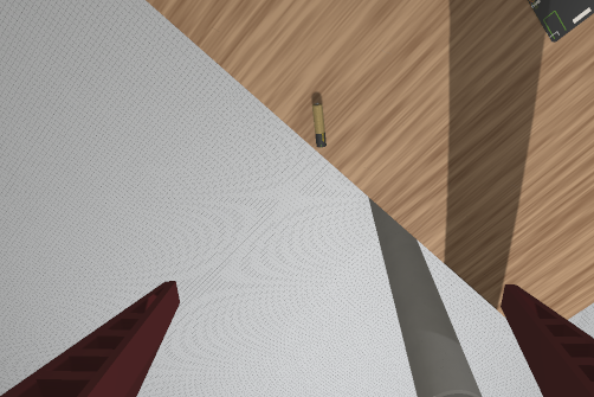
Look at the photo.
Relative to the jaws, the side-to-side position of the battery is 19 mm left.
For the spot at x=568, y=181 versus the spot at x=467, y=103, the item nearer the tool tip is the spot at x=467, y=103.
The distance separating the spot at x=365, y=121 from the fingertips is 292 mm.
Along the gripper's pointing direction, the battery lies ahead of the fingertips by 278 mm.
